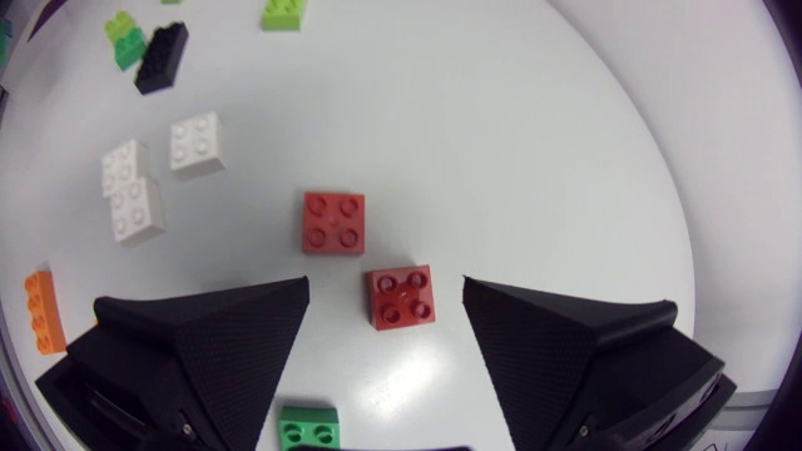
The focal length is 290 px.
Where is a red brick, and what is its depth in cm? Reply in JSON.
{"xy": [401, 297], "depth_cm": 13.9}
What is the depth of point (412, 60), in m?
0.206
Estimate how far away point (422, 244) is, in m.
0.169
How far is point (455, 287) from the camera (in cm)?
16.7
